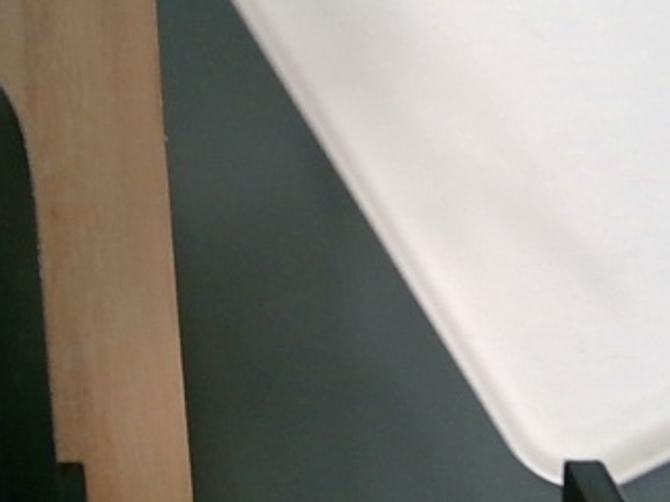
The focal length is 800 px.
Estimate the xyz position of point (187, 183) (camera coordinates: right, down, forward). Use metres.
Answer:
(-0.074, -0.034, 0.405)

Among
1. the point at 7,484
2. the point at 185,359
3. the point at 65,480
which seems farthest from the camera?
the point at 185,359

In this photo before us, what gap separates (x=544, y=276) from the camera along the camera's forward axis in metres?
0.354

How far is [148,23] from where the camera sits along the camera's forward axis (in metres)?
0.227

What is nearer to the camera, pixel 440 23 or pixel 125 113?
pixel 125 113

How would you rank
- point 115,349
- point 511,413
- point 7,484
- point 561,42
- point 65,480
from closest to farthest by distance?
point 7,484 < point 65,480 < point 115,349 < point 561,42 < point 511,413

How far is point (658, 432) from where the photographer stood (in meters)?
0.349

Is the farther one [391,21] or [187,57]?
[187,57]

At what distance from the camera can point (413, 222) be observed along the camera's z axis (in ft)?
1.208

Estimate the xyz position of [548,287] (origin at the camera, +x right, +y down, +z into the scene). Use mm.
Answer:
(95, 16, 354)

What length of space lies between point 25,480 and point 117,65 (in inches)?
4.99

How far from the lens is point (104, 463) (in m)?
0.191

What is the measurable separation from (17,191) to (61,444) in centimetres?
8.0

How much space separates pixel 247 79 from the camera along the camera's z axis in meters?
0.386

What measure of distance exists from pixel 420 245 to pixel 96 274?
0.651 feet

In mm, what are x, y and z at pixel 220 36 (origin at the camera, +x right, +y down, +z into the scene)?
(-56, -105, 387)

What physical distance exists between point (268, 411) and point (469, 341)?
0.110 meters

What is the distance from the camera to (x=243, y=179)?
39.4cm

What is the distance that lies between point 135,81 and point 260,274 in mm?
190

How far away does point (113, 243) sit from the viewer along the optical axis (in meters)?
0.203

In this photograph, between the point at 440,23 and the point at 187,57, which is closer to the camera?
the point at 440,23

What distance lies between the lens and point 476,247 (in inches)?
14.21

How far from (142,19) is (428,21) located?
0.546 ft
